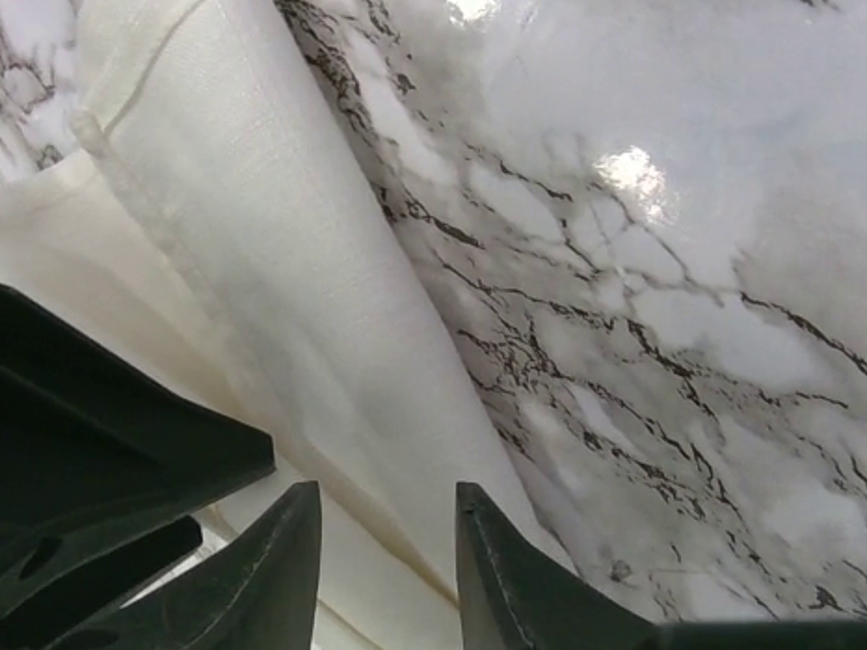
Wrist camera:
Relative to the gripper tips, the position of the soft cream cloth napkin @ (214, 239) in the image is higher.
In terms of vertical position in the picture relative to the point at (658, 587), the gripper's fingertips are further up.
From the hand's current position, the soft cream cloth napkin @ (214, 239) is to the left.
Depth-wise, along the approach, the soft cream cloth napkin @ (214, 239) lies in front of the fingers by 6.4 centimeters.
